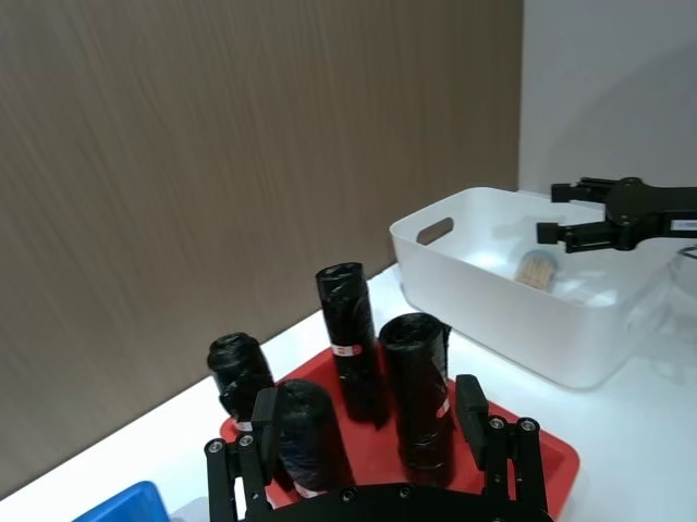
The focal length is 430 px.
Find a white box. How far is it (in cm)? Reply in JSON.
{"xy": [572, 332], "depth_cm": 39.7}
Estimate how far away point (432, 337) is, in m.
0.297
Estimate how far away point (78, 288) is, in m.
0.424
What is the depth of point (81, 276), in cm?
42.3
